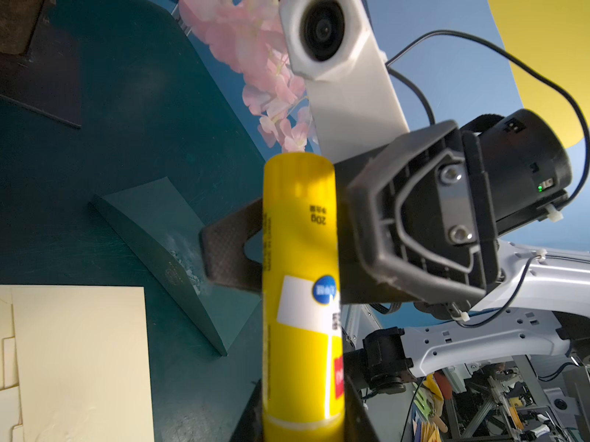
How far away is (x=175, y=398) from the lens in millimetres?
240

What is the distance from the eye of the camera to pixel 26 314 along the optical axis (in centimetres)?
19.1

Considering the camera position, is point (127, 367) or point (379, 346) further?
point (379, 346)

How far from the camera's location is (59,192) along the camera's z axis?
24.7 centimetres

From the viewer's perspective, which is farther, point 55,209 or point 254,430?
point 55,209

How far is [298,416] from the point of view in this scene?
0.212 feet

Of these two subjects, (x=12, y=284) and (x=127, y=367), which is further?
(x=127, y=367)

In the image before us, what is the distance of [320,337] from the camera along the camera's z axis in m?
0.071

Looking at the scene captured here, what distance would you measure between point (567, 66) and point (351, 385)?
0.678 m

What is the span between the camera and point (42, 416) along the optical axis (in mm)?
173

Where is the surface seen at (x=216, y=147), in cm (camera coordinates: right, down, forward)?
(-14.5, -12.6, 47.4)

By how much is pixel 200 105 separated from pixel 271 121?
33.4cm

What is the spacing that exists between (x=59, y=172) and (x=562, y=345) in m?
0.619

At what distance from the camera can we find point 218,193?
421 millimetres

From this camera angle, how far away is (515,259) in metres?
0.253

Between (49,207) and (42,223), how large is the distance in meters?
0.016

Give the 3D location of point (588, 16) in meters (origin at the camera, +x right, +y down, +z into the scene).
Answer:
(0.494, -0.321, 0.419)
